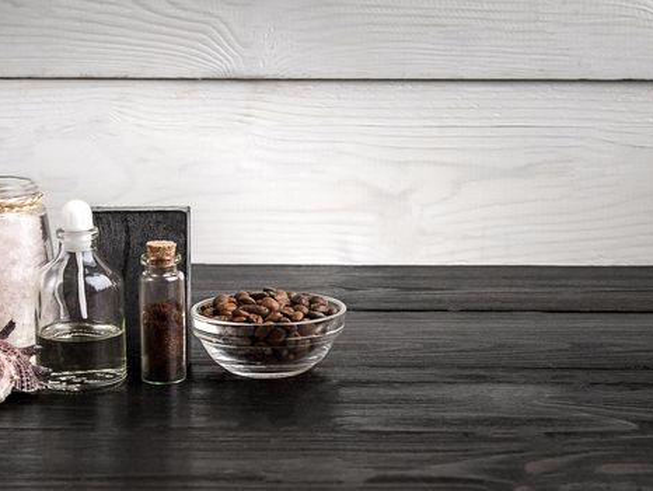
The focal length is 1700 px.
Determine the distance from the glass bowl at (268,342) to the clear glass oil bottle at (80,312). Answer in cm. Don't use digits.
twelve centimetres
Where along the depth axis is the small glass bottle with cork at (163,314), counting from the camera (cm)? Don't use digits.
one hundred five centimetres
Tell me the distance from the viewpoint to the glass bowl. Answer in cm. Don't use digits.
one hundred four centimetres
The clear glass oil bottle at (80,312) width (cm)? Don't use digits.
five centimetres
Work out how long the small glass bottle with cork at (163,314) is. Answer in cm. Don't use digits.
nine centimetres
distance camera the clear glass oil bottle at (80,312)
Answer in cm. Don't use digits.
one hundred five centimetres
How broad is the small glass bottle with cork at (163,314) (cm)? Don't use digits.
three centimetres
